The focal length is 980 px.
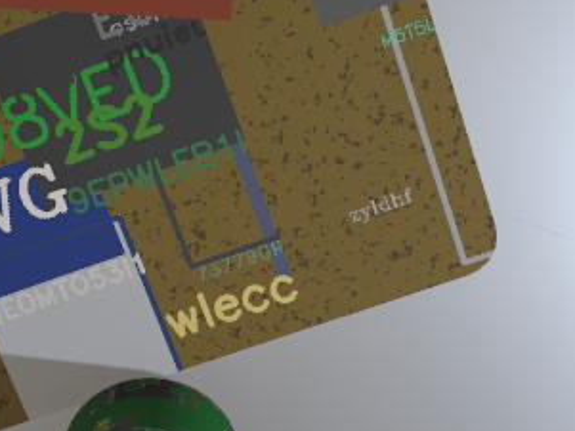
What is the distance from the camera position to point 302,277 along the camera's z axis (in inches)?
11.06

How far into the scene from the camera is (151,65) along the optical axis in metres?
0.262

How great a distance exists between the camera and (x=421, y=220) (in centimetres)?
27.9

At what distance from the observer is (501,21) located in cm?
26.7

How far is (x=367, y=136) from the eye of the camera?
272 mm
